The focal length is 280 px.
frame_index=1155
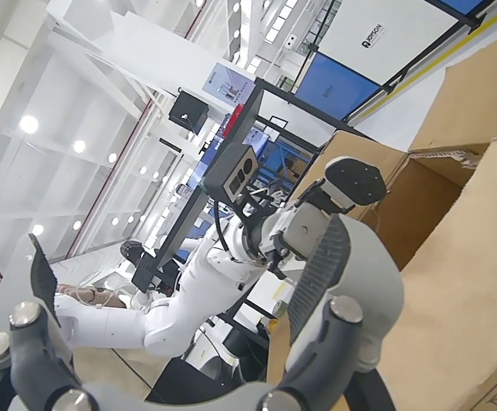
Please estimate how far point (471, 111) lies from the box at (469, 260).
Estimated: 18.7 cm.
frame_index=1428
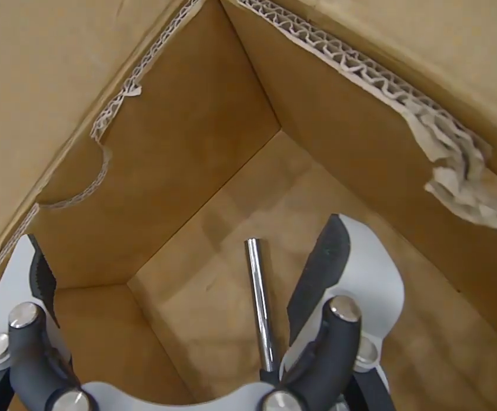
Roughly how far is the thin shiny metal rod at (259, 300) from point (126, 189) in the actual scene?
~13.5 cm
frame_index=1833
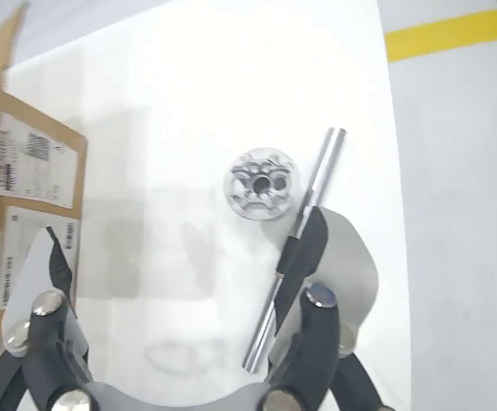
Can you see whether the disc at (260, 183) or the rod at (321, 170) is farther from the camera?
The rod lies farther out.
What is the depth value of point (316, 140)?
It's about 28.7 cm away.
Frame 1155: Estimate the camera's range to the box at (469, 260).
23.3 cm from the camera.
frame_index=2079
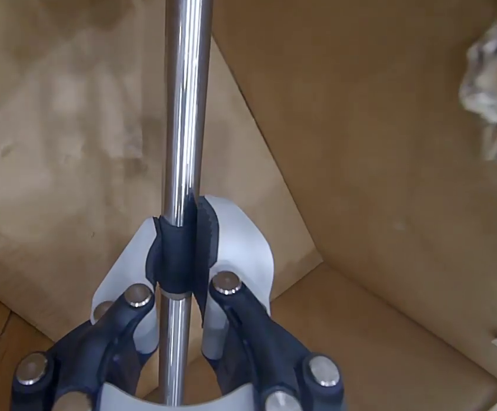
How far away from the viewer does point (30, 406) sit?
Depth: 5.8 cm.
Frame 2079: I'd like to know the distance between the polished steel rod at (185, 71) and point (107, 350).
Straight line: 9.3 cm.
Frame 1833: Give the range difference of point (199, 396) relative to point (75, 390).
Point (199, 396) is farther by 21.5 cm.
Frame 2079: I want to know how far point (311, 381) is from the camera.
It's 7.3 cm away.
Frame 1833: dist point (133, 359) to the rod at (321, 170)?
Roughly 27.4 cm in a straight line.
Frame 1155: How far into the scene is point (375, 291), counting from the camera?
Point (375, 291) sits about 8.7 cm away.
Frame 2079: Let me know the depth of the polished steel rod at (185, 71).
Depth: 10.1 cm.
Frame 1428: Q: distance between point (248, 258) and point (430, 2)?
It comes to 19.1 cm.
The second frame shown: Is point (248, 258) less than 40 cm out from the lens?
yes
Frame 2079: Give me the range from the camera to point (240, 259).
Approximately 9.9 cm.
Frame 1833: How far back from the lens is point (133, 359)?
Roughly 29.3 cm from the viewpoint.
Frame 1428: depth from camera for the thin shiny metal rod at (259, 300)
The thin shiny metal rod at (259, 300) sits about 23.4 cm away.
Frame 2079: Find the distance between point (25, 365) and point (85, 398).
They're about 2.0 cm apart.
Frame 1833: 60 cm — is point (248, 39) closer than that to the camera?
yes
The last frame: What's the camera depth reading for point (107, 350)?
6.7 cm, roughly.
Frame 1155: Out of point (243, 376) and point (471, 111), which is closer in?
Point (471, 111) is in front.
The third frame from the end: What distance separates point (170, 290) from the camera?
27.1 cm from the camera.
